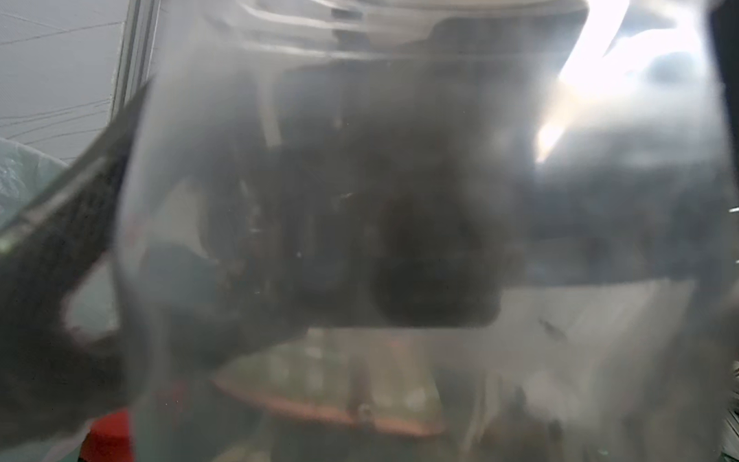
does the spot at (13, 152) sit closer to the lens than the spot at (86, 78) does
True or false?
true
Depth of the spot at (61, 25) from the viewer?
I'd estimate 0.707 meters.
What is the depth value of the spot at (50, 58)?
Maybe 0.715 meters.
